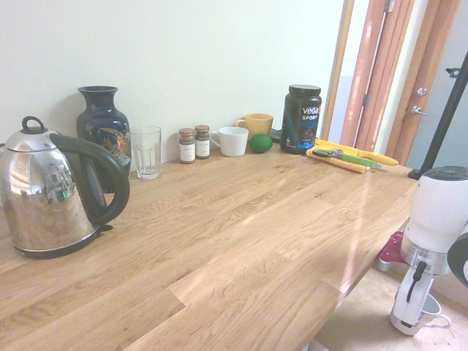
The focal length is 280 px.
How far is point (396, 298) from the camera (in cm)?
47.5
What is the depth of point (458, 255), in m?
0.372
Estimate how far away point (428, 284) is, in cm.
46.6
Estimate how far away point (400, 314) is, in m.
0.476
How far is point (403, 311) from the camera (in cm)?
47.1
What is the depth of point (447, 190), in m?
0.420
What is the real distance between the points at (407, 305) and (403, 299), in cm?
1.0
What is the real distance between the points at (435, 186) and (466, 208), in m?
0.049
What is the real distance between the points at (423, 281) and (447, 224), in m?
0.107
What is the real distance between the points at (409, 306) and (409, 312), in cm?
1.1
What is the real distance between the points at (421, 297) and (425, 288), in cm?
1.7
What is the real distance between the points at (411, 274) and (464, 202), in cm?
15.1
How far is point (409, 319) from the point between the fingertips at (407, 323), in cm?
15.4
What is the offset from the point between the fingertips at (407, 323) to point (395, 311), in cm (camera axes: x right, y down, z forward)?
-8.6, -7.5, -10.5
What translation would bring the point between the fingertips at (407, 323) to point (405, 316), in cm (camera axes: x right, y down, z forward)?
-7.5, -7.1, -11.5
